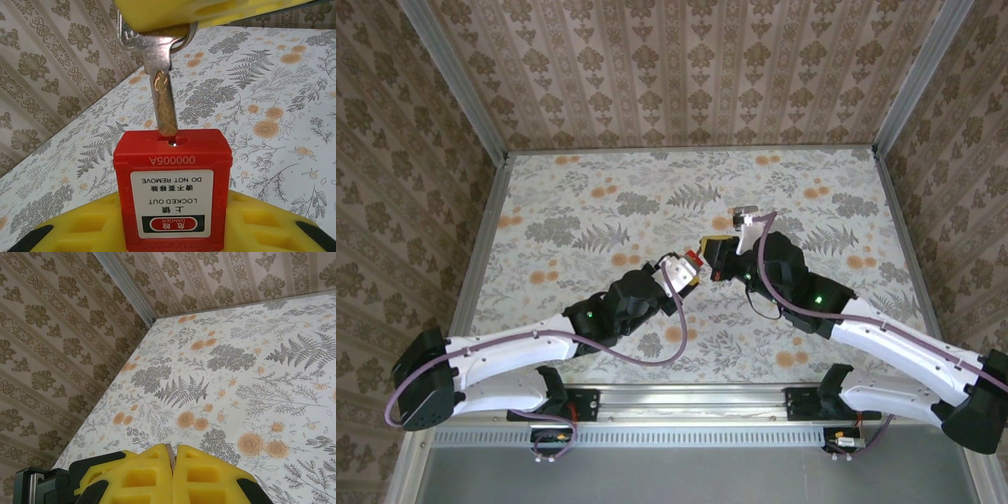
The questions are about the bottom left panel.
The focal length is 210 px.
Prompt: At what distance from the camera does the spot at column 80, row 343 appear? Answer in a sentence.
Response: The spot at column 80, row 343 appears at a camera distance of 70.5 cm.

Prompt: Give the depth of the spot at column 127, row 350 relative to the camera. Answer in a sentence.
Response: From the lens, the spot at column 127, row 350 is about 84.9 cm away.

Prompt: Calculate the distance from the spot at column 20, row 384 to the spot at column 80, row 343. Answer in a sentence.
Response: The real-world distance between the spot at column 20, row 384 and the spot at column 80, row 343 is approximately 22.0 cm.

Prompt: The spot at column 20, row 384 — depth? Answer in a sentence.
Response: The camera is separated from the spot at column 20, row 384 by 58.8 cm.

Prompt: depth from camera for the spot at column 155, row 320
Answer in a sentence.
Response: Along the camera's viewing axis, the spot at column 155, row 320 is 90.8 cm out.

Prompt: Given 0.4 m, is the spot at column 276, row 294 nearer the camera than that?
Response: No

